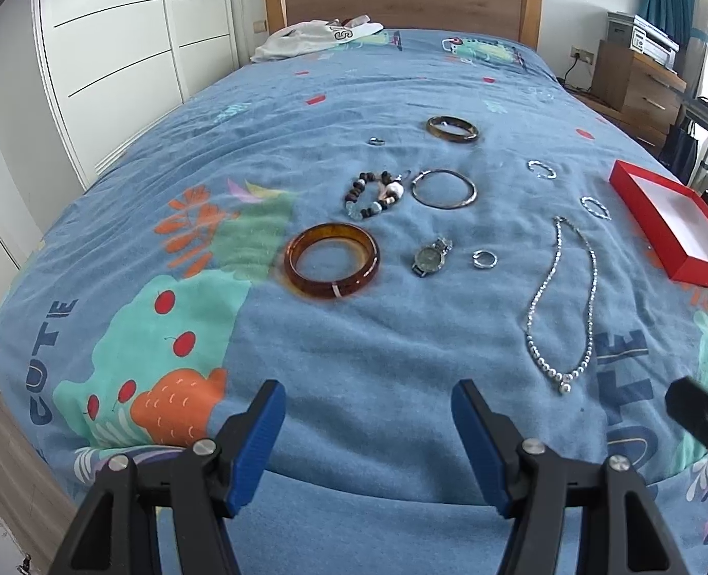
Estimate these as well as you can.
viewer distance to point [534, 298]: 21.1 centimetres
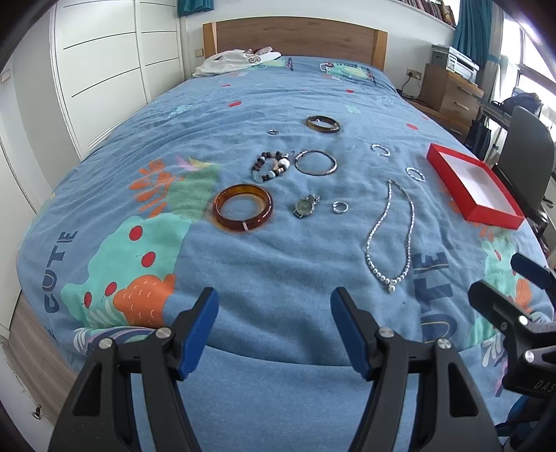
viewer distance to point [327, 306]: 18.4 centimetres
